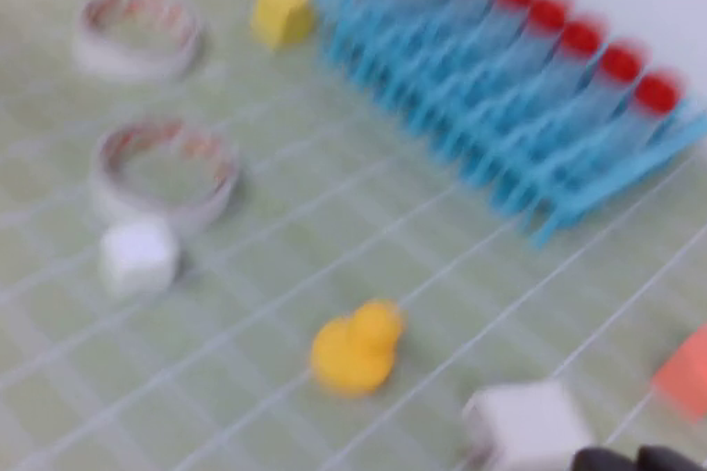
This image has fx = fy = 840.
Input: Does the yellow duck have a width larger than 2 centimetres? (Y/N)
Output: Y
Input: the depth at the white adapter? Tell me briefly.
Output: I'd estimate 45.1 centimetres.
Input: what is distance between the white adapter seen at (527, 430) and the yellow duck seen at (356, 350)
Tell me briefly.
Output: roughly 10.0 centimetres
